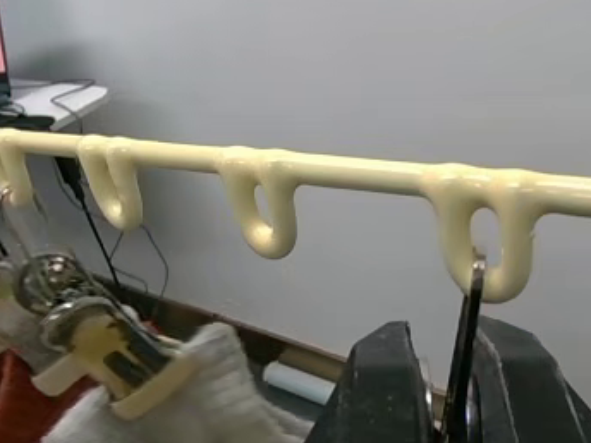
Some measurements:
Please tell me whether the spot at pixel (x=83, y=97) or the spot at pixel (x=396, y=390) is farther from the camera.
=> the spot at pixel (x=83, y=97)
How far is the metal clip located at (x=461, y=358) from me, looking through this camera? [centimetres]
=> 8.7 centimeters
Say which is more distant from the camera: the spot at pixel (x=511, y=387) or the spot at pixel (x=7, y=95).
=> the spot at pixel (x=7, y=95)
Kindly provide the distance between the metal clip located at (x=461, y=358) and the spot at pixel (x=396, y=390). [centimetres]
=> 1.8 centimeters
